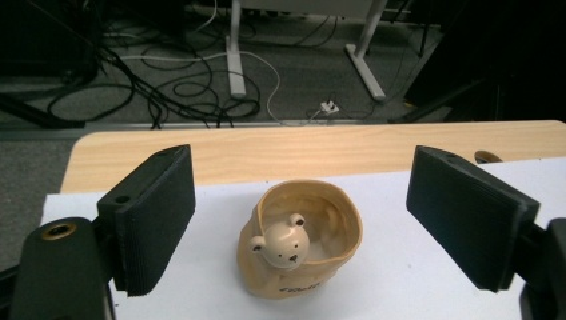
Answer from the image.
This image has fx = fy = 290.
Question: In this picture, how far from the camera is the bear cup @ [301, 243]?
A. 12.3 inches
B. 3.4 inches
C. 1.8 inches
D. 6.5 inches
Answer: D

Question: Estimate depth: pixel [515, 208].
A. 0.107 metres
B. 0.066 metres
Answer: B

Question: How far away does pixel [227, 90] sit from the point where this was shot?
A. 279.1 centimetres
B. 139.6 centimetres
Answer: B

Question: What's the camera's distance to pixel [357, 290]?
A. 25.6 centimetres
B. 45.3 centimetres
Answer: A

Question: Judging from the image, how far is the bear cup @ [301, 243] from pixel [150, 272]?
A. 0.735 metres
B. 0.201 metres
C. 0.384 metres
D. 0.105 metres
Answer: D

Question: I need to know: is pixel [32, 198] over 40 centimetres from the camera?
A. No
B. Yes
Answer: B

